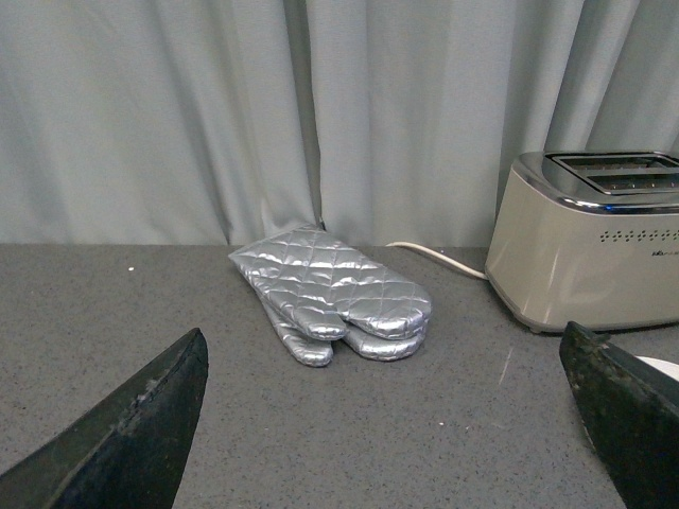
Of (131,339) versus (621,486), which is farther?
(131,339)

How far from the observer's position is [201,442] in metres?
0.380

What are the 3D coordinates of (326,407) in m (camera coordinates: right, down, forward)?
(-0.013, 0.145, 0.416)

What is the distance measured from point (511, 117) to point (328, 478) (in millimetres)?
499

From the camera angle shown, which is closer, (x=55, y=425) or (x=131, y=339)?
(x=55, y=425)

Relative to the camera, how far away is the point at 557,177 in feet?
1.517

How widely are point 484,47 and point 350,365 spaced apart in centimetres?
41.0

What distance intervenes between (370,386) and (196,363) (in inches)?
14.63

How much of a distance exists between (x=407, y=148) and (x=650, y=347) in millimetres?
390

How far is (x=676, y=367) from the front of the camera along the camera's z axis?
17.93 inches

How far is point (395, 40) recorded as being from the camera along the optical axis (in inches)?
20.53

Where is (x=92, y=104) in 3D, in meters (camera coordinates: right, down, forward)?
(-0.322, -0.204, 0.549)

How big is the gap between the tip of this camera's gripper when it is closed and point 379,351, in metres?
0.371

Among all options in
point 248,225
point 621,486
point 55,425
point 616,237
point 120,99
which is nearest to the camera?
point 621,486

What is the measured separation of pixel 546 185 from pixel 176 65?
46.4 cm

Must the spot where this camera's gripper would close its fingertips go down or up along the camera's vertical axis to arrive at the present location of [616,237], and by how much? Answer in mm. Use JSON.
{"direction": "up", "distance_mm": 42}

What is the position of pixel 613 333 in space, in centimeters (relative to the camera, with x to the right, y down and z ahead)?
(33.6, 8.9, 51.3)

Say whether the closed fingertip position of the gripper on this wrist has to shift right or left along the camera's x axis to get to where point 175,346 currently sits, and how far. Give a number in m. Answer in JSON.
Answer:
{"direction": "left", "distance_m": 0.044}

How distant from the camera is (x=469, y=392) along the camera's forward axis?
0.435 m

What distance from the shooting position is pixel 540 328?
49.8 centimetres

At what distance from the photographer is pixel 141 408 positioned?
0.071m

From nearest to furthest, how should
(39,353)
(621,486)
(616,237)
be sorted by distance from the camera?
1. (621,486)
2. (616,237)
3. (39,353)

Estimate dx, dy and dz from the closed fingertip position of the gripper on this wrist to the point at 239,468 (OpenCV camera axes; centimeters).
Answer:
(-9.6, 16.0, 25.9)

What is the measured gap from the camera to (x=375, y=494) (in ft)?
1.125

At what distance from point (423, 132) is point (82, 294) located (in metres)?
0.510

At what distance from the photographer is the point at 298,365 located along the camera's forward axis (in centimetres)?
46.4

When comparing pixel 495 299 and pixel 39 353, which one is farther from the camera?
pixel 495 299
